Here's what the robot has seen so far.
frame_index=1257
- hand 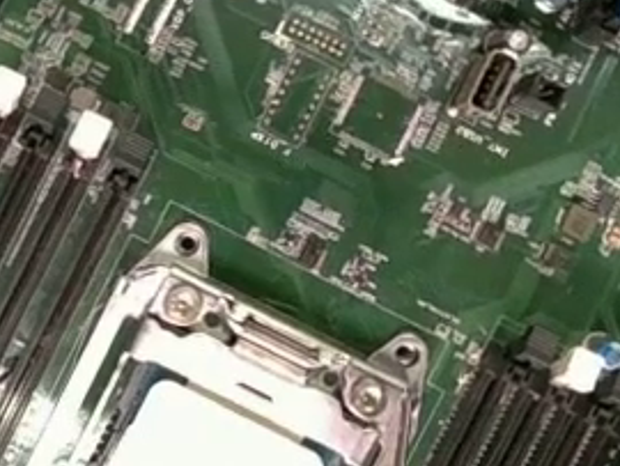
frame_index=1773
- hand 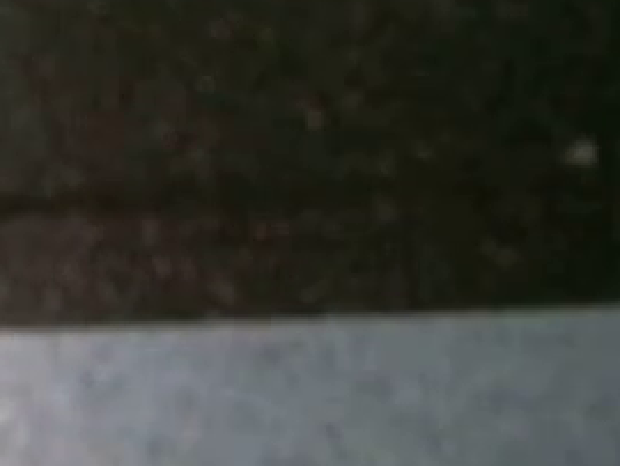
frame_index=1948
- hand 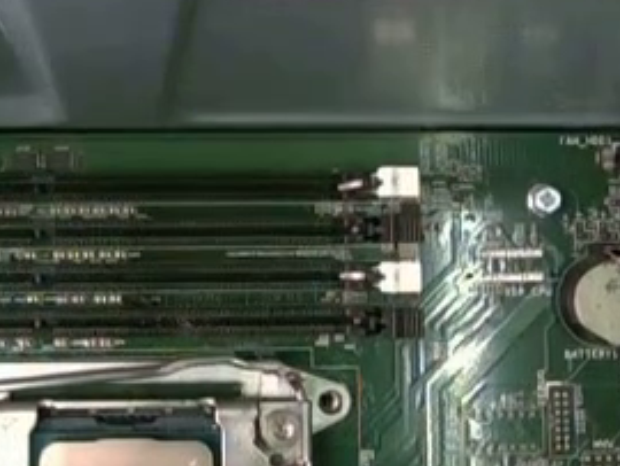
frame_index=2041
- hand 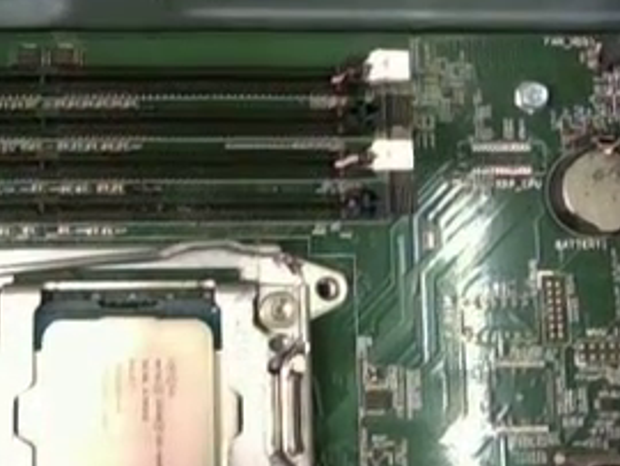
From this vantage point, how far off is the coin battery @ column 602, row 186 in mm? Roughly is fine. 228 millimetres
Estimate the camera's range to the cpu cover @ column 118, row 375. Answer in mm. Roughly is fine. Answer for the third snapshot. 202 millimetres
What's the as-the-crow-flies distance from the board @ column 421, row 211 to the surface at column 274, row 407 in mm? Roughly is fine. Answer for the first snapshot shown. 55 millimetres
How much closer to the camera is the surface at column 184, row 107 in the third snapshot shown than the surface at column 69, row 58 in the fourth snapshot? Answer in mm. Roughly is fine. 31 millimetres
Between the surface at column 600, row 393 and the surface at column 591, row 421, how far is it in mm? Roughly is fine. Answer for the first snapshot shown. 8 millimetres
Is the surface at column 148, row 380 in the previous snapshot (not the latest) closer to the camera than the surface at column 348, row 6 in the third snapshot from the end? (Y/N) N
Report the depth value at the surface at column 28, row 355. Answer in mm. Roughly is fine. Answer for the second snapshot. 27 millimetres
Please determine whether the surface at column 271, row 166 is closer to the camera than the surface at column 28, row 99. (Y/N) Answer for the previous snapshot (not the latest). N
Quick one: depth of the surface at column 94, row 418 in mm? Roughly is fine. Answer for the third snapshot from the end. 28 millimetres
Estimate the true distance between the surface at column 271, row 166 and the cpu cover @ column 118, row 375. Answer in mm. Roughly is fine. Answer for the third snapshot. 59 millimetres
